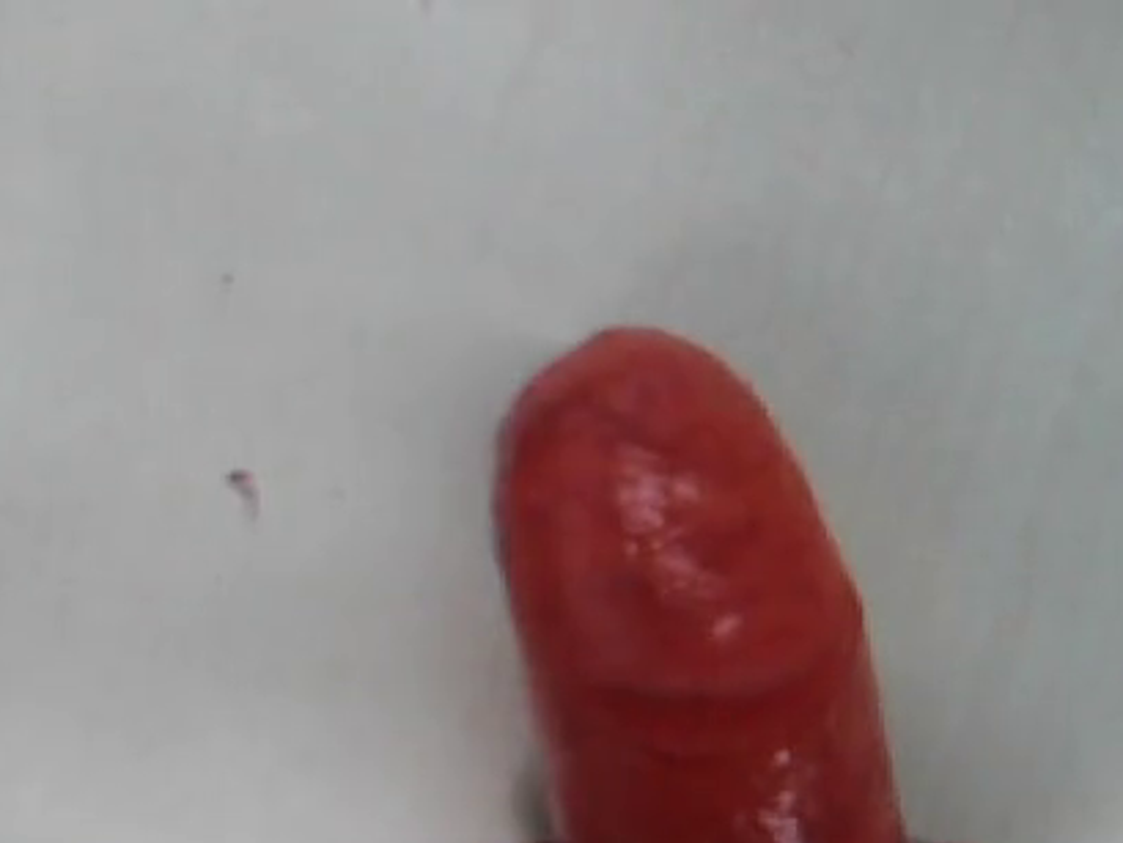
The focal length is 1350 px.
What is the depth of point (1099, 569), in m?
0.122
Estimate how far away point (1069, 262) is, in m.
0.117
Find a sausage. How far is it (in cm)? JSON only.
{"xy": [690, 632], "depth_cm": 9.9}
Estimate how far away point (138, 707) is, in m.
0.114
